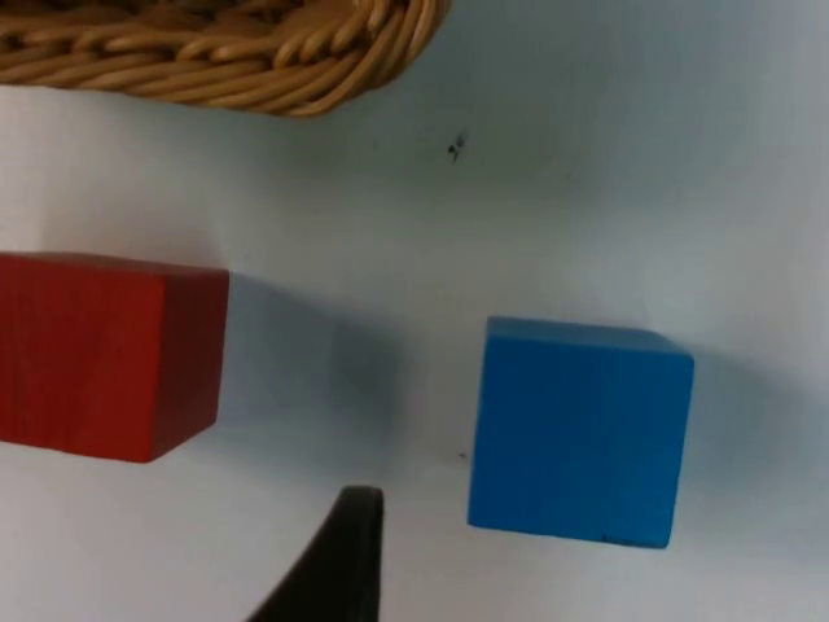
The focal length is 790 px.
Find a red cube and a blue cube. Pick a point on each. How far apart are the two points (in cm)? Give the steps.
Red cube: pixel (110, 355), depth: about 20.1 cm
Blue cube: pixel (580, 432), depth: about 19.2 cm
Gap across the image: about 11.9 cm
Depth gap = 20.1 - 19.2 = 0.9 cm
Distance = sqrt(gap across the image^2 + depth gap^2) = sqrt(11.9^2 + 0.9^2) = 11.9 cm
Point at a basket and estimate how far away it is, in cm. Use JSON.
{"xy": [232, 58], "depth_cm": 17.5}
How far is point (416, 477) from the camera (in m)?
0.249
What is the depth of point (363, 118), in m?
0.240
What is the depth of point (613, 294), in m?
0.238
